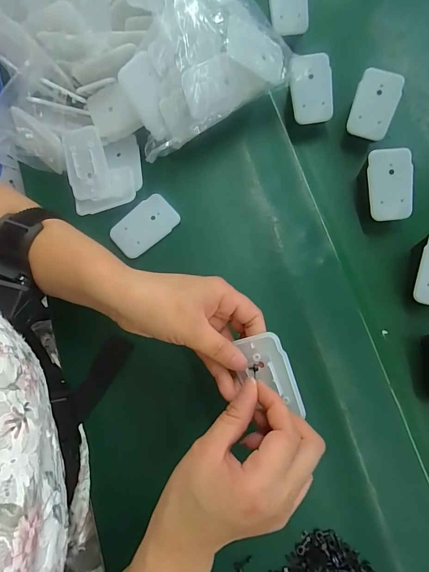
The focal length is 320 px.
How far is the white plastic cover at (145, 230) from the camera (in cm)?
33.7
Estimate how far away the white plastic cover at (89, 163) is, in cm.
33.5
